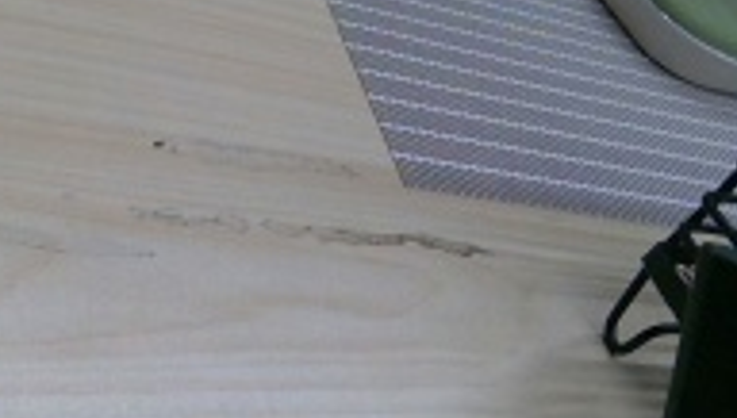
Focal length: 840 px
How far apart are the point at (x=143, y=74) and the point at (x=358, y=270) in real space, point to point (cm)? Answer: ~8 centimetres.
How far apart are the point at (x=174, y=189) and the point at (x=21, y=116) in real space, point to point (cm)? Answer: ~4 centimetres.
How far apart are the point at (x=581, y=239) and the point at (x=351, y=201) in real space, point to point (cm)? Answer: ~8 centimetres.
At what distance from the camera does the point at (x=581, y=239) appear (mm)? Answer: ~261 millimetres.
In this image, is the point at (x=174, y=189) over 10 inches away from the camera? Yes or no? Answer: No.
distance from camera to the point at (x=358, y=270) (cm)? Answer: ~21 centimetres.
